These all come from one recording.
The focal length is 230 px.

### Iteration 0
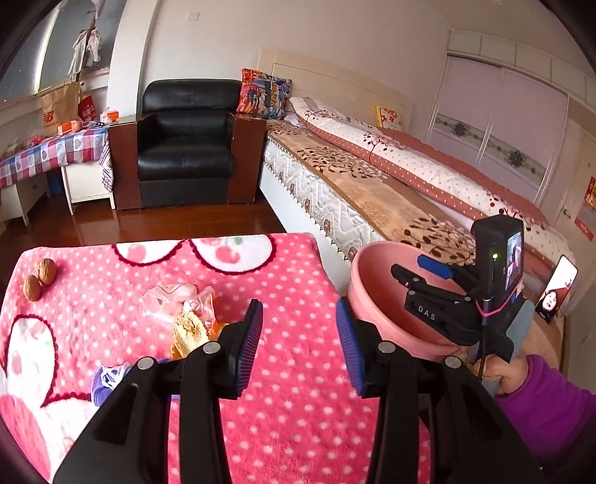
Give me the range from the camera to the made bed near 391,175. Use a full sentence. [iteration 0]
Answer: The camera sees the made bed near 391,175 at a depth of 31.0 inches.

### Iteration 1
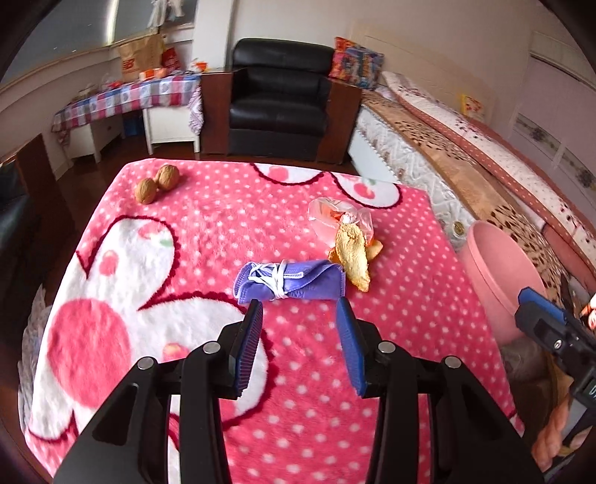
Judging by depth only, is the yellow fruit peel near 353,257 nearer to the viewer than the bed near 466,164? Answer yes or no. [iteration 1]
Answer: yes

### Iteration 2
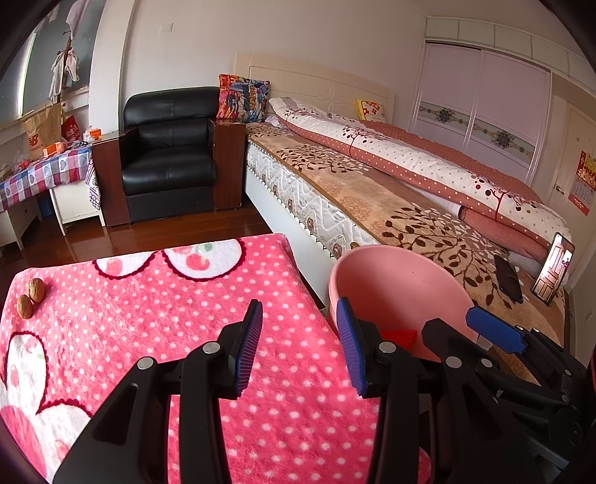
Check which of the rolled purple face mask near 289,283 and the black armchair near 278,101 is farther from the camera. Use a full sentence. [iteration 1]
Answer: Looking at the rolled purple face mask near 289,283 and the black armchair near 278,101, the one further back is the black armchair.
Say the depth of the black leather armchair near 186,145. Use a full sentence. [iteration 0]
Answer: Along the camera's viewing axis, the black leather armchair near 186,145 is 43.9 inches out.
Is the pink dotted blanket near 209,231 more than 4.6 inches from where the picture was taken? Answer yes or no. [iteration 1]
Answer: yes
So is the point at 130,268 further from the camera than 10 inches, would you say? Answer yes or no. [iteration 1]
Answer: no
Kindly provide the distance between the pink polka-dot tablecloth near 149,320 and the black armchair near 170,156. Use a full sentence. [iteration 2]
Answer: Measured point to point, the pink polka-dot tablecloth near 149,320 and the black armchair near 170,156 are 47.5 inches apart.
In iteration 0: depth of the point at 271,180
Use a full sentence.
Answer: From where the picture was taken, the point at 271,180 is about 47.5 inches away.
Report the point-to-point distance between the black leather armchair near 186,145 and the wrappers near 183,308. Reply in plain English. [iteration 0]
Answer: Straight-line distance, the black leather armchair near 186,145 to the wrappers near 183,308: 48.8 inches.
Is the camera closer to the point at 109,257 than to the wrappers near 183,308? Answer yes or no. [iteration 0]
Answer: no
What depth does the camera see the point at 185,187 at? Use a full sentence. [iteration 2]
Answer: Relative to the camera, the point at 185,187 sits at a depth of 45.1 inches.
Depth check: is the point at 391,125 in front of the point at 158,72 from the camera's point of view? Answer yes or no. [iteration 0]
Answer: no
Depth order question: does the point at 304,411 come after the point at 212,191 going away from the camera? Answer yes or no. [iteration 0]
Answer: no
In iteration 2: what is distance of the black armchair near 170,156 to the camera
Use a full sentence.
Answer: The black armchair near 170,156 is at a depth of 43.2 inches.
